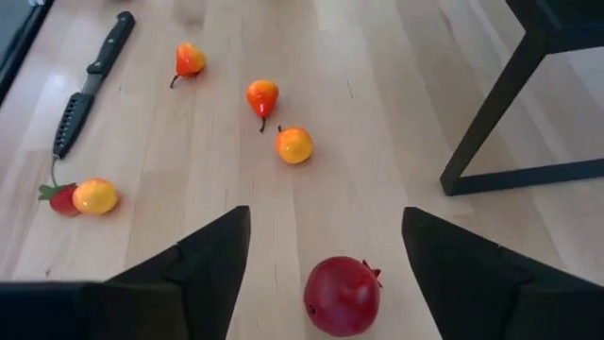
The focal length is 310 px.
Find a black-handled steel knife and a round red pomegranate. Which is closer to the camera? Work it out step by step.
Black-handled steel knife: at (80, 102), depth ≈ 32.7 cm
Round red pomegranate: at (343, 284), depth ≈ 18.5 cm
Compare the depths: 18.5 < 32.7
Closer to the camera: round red pomegranate
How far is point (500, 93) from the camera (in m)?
0.156
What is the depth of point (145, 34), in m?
0.386
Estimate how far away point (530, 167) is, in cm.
25.1
